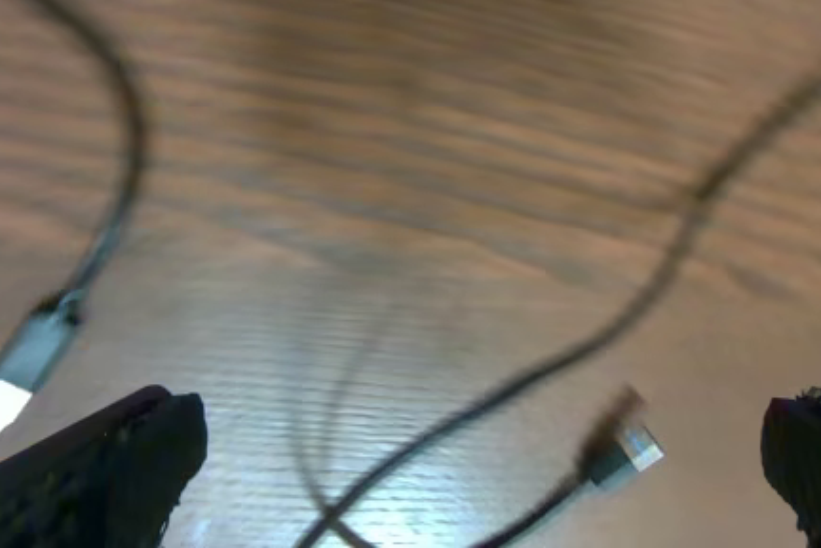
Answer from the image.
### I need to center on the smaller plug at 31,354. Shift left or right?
left

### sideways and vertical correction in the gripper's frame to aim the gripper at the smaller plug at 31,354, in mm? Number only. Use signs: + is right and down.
(-153, 63)

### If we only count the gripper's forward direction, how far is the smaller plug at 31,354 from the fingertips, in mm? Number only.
91

